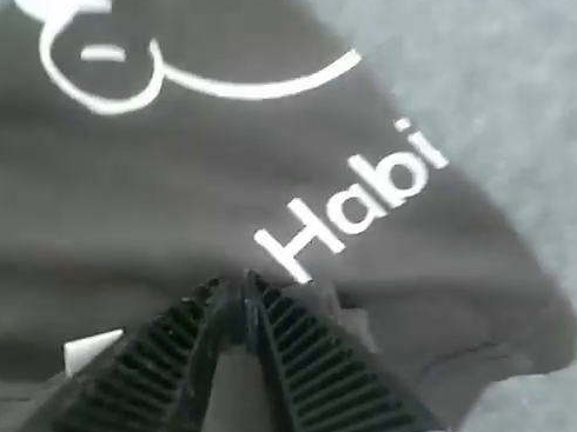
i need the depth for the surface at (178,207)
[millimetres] 147 mm
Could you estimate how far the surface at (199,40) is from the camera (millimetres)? 148 mm
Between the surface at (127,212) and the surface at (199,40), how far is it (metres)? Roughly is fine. 0.05 m
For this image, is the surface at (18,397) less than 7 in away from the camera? yes
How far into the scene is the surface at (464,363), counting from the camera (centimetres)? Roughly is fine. 18 cm
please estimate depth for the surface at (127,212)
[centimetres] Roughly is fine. 14 cm
